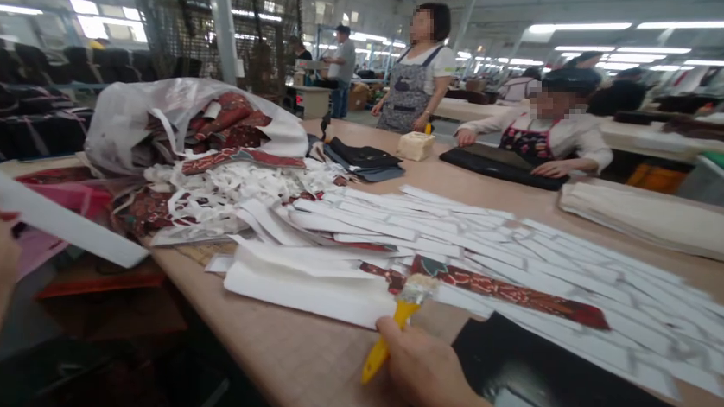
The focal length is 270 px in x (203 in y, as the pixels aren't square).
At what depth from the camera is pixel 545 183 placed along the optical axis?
0.975 metres

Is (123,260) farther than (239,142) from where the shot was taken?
No

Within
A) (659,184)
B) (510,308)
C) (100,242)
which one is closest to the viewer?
(100,242)

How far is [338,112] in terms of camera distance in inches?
162.38

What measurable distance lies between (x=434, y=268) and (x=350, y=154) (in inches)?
23.18

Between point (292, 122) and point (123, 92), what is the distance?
369mm

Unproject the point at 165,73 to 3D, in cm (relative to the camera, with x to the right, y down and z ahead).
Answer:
(-101.8, -89.3, 121.8)

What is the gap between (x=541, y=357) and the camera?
0.410 m

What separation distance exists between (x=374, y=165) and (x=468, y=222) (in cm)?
37.3

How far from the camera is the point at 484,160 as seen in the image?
1.051m

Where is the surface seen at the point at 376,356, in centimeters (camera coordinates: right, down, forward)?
(1.3, 22.4, 33.6)

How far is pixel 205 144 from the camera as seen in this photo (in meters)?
0.627

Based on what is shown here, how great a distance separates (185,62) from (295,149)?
1169mm

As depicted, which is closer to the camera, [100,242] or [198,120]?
[100,242]

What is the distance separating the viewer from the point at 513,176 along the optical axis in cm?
100.2

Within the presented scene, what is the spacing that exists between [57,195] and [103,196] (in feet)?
0.279

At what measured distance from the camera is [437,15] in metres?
1.273

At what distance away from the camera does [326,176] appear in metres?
0.712

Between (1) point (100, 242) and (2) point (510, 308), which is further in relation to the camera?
(2) point (510, 308)

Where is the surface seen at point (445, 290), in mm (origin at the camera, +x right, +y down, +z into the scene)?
(134, 186, 489)

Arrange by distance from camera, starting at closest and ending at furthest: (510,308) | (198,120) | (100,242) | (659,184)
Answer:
1. (100,242)
2. (510,308)
3. (198,120)
4. (659,184)

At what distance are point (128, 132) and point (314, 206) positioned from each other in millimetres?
456

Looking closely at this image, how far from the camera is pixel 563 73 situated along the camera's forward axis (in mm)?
1021
